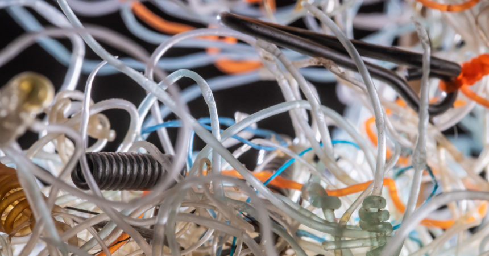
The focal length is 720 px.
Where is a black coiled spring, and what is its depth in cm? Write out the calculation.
Pixel: (121, 171)
Edges: (71, 173), (165, 169)
Size in pixels = sqrt((165 - 71)^2 + (173 - 169)^2) = 94 px
Physical size: about 1.0 cm
Distance from the camera = focal length * physical size / size in pixels = 720 * 1.0 / 94 = 7.7 cm
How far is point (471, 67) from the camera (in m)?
0.094
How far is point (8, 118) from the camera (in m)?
0.058
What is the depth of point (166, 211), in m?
0.069
